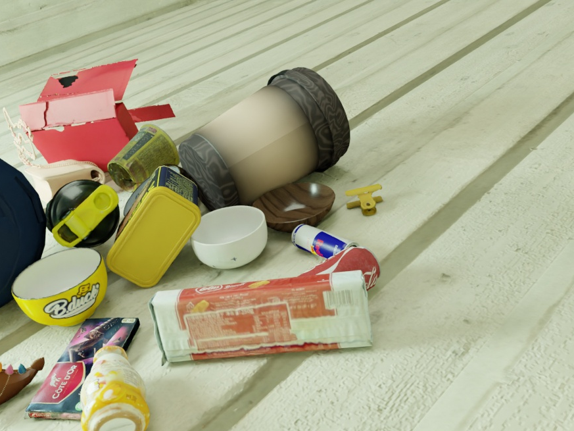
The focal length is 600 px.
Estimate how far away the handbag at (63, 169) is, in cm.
110.7
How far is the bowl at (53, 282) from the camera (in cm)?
77.1
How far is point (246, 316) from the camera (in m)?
0.604
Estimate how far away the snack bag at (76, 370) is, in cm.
67.3
